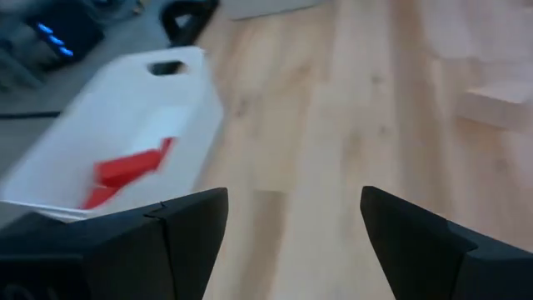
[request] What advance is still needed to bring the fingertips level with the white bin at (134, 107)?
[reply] 25.6 cm.
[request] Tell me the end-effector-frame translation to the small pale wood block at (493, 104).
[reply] 17.5 cm right / 1.8 cm up / 12.5 cm forward.
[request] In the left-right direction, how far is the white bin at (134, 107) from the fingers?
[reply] 18.9 cm left.
